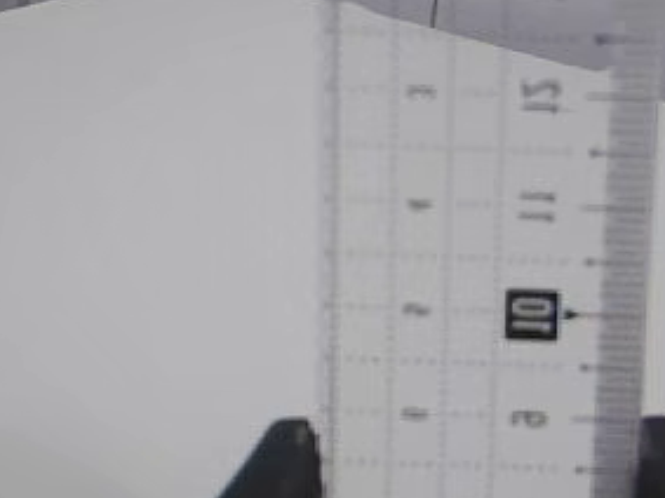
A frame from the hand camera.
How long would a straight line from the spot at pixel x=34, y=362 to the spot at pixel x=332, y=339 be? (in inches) 15.7
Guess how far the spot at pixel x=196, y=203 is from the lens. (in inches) 24.4
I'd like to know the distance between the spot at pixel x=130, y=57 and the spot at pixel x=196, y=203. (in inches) 9.2
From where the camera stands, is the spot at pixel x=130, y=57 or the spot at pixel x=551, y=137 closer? spot at pixel x=551, y=137
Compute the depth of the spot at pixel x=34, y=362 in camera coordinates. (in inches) 18.9
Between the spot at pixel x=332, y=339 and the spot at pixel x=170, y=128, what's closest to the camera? spot at pixel x=332, y=339
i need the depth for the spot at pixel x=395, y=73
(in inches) 3.6
